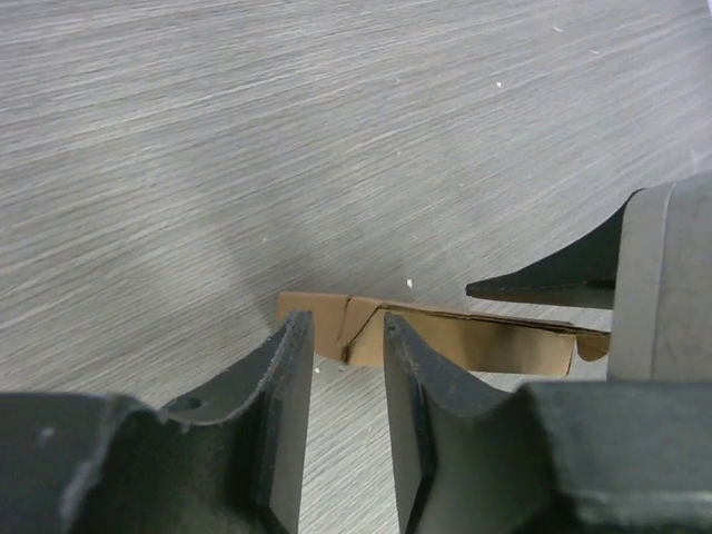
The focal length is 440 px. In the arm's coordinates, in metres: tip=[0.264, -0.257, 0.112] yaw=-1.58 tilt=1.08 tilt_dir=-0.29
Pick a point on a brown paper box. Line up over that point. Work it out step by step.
Brown paper box: pixel (493, 344)
Where the gripper would land: (316, 323)
Gap right in the image: about 0.083 m
Gap up in the image: about -0.009 m
Image right, in the arm's axes = (cos(yaw), sin(yaw)) = (cos(-1.58), sin(-1.58)) = (-0.009, -1.000)
Image up, in the arm's axes = (-sin(yaw), cos(yaw)) = (1.000, -0.009)
Move = gap right * image right + gap up * image up = 0.083 * (-0.009, -1.000) + (-0.009) * (1.000, -0.009) = (-0.010, -0.083) m
Target = tip + move = (0.264, -0.257) + (-0.010, -0.083) = (0.254, -0.340) m
Distance to move = sqrt((-0.010)^2 + (-0.083)^2) = 0.084 m
Already lined up (within 0.02 m)? 0.084 >= 0.02, so no
